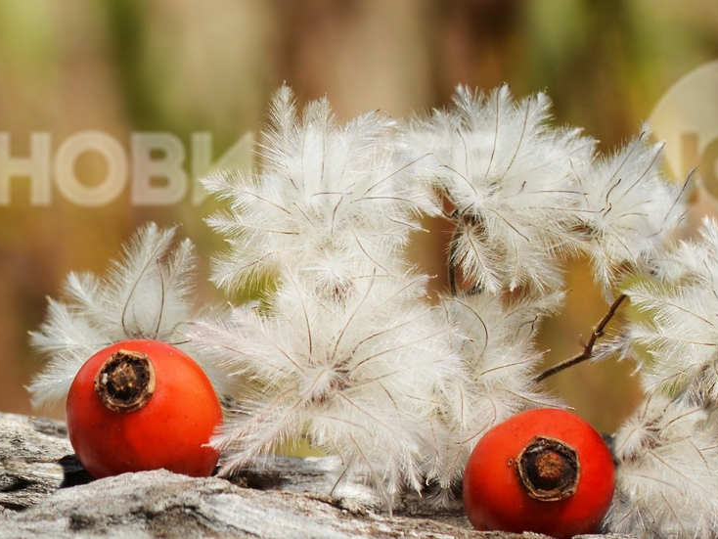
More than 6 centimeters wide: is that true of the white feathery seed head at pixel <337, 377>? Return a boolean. False
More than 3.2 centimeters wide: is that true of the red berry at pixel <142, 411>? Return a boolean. False
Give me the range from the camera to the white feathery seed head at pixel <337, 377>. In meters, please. Roughly 0.112 meters.
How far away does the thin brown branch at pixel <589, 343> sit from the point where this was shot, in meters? 0.124 meters from the camera.
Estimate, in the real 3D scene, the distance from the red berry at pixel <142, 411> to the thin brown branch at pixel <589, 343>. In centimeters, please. My estimate is 4.7 centimeters.
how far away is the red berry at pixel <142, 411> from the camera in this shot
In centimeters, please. It's 11.1 centimeters away.
